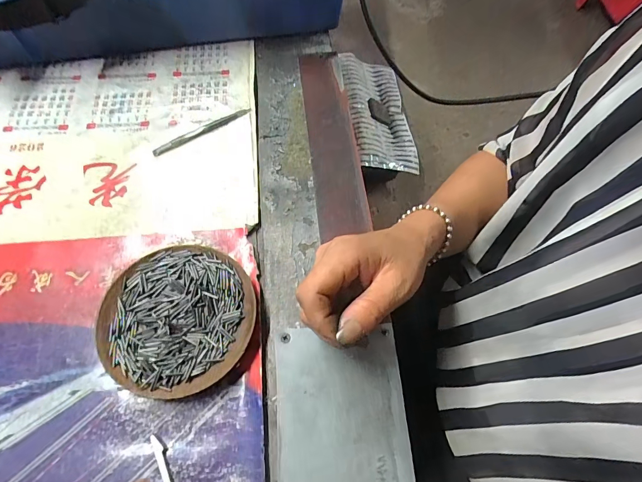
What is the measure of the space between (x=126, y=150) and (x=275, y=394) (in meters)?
0.275

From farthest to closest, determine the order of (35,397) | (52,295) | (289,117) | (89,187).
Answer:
1. (289,117)
2. (89,187)
3. (52,295)
4. (35,397)

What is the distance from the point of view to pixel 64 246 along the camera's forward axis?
0.323m

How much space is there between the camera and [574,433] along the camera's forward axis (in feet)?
0.751

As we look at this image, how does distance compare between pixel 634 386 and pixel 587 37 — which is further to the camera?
pixel 587 37

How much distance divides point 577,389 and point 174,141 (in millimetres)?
394

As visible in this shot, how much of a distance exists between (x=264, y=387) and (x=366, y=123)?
3.106 ft

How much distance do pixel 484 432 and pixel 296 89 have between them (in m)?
0.382

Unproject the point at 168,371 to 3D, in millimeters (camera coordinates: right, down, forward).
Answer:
(-112, 96, 272)

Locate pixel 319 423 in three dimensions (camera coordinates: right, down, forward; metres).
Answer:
(-0.001, 0.132, 0.268)

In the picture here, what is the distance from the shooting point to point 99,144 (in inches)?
14.47

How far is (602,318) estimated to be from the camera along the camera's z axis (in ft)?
0.785

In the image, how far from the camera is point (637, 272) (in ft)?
0.728

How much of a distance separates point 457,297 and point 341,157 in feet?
0.587

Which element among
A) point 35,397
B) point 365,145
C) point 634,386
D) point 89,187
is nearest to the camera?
point 634,386

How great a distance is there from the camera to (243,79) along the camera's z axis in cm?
41.4

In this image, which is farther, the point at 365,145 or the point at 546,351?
the point at 365,145

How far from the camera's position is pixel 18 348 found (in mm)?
287

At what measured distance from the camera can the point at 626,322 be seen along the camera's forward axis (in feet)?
0.749

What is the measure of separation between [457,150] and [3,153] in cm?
119.9

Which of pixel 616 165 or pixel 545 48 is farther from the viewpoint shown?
pixel 545 48

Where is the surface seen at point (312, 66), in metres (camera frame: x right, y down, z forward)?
(-0.009, -0.205, 0.434)

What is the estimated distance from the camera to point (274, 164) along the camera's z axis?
0.371 meters
